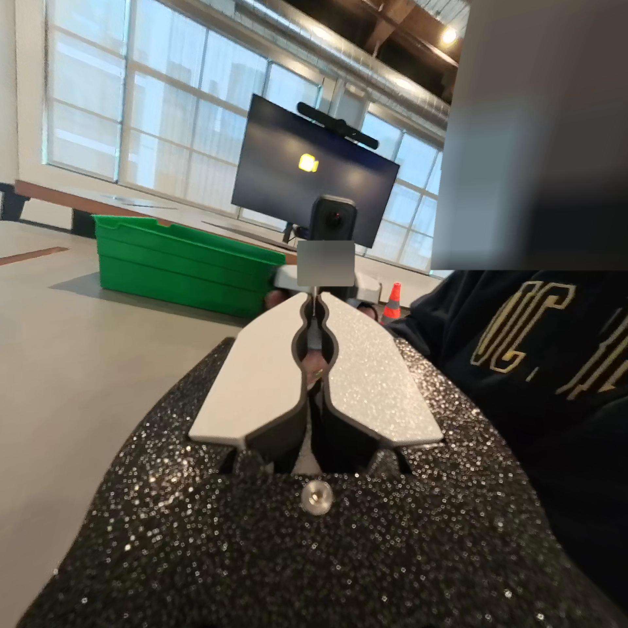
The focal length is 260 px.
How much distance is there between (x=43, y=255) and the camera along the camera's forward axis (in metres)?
0.454

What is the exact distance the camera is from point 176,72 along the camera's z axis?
316.8cm

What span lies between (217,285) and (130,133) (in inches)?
163.31

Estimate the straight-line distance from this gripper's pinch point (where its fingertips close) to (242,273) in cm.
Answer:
28.7

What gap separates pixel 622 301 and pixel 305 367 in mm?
241

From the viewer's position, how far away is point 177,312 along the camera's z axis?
0.389 m

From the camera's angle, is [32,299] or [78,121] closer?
[32,299]

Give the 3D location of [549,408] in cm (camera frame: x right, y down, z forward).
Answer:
(17.0, 6.8, 19.0)

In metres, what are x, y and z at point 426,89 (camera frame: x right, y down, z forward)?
(1.524, -3.037, 3.564)

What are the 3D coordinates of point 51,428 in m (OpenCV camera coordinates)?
(-0.166, 0.072, 0.166)

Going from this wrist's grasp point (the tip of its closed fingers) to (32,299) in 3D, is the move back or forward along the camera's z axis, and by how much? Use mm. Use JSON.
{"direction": "forward", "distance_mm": 164}

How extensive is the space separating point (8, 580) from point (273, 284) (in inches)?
7.62

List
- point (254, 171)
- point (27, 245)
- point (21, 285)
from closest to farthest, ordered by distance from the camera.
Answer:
1. point (21, 285)
2. point (27, 245)
3. point (254, 171)

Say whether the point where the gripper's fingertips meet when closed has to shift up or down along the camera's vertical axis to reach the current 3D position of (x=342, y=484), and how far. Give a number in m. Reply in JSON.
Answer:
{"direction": "down", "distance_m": 0.042}

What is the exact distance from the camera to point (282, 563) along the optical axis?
0.042 m

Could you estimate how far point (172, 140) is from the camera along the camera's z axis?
337.5 cm

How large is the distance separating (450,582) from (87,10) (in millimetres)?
4933

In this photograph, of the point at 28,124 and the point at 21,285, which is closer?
the point at 21,285

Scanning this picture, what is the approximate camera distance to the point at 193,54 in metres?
3.151

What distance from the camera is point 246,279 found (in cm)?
41.0

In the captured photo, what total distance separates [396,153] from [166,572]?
4.996 m

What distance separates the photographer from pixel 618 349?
169 mm

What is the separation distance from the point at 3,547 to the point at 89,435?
63mm

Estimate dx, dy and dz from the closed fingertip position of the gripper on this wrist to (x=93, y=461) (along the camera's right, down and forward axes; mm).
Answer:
(-129, 95, 10)

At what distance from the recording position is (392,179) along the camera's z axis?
9.594 feet

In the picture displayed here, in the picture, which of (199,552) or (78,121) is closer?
(199,552)

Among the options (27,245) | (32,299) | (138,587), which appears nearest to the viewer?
(138,587)
